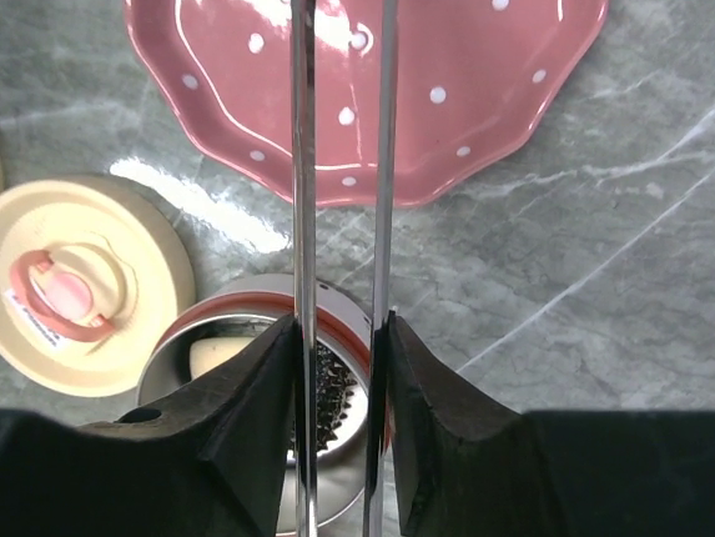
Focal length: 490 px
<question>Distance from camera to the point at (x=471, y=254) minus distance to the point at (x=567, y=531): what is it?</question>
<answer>Roughly 0.208 m.</answer>
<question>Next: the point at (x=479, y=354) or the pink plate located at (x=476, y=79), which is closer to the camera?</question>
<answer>The pink plate located at (x=476, y=79).</answer>
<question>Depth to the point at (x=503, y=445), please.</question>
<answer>Roughly 0.041 m.</answer>
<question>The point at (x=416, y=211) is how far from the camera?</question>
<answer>Roughly 0.235 m.</answer>
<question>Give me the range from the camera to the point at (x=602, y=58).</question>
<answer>Roughly 0.209 m.</answer>
